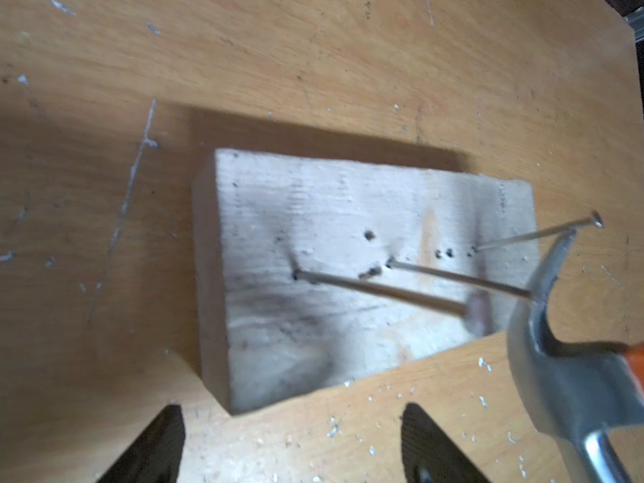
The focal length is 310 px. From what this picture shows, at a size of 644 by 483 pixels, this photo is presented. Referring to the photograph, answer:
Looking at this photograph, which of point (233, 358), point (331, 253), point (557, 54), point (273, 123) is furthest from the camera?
point (557, 54)

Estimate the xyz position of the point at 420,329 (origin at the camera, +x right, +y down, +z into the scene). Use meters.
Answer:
(0.041, 0.035, 0.139)

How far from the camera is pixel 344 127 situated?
17.5 cm

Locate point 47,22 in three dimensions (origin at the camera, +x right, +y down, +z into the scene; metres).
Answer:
(-0.098, -0.073, 0.099)

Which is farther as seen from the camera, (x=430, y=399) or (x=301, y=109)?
(x=430, y=399)

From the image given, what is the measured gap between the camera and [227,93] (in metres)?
0.14

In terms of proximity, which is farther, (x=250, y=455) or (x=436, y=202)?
(x=436, y=202)

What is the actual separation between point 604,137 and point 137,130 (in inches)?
19.84

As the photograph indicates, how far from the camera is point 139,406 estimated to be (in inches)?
4.21

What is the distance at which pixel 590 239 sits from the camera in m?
0.36

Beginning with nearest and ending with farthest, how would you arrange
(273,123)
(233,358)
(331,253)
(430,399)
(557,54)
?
1. (233,358)
2. (331,253)
3. (273,123)
4. (430,399)
5. (557,54)

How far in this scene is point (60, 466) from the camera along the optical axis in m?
0.09

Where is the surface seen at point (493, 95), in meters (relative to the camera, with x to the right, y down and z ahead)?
(0.136, -0.110, 0.270)

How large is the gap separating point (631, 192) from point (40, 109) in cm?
60.1

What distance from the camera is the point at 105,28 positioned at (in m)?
0.11

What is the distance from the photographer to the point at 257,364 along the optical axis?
9.5cm

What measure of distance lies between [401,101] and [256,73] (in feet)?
0.33

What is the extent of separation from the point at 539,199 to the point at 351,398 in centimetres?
24.9

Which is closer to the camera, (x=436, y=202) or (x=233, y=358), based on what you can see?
(x=233, y=358)

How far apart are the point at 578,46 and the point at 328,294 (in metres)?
0.45

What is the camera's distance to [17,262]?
89 mm

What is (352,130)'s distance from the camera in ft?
0.59

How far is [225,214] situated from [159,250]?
0.04 m
